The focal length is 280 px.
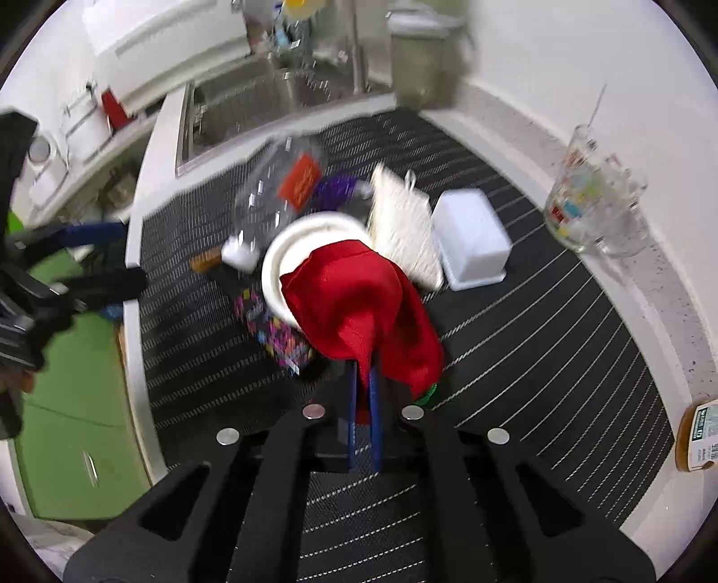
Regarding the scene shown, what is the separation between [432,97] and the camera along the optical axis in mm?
333

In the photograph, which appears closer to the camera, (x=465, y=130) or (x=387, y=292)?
(x=387, y=292)

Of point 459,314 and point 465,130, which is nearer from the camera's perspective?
point 459,314

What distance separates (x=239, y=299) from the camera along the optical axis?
197mm

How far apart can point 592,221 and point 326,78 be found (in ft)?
1.856

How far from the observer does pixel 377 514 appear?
0.461ft

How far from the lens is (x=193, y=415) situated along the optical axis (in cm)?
17.8

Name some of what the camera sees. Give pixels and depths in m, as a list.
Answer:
- red cloth flower (359, 296): 0.110 m

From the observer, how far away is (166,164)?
1.169 ft

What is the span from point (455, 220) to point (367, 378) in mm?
149

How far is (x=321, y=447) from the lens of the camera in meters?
0.068

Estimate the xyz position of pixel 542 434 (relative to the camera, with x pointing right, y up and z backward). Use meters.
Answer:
(0.138, -0.109, -0.153)

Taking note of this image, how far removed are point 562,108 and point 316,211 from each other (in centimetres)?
31.6

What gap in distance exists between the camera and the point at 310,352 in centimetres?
17.9

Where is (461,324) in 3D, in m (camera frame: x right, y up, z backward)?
(0.078, -0.026, -0.200)

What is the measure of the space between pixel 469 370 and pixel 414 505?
4.15 inches

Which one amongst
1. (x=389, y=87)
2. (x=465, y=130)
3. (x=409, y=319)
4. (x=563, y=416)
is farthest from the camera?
(x=389, y=87)

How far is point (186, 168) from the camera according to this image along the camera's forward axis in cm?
33.0
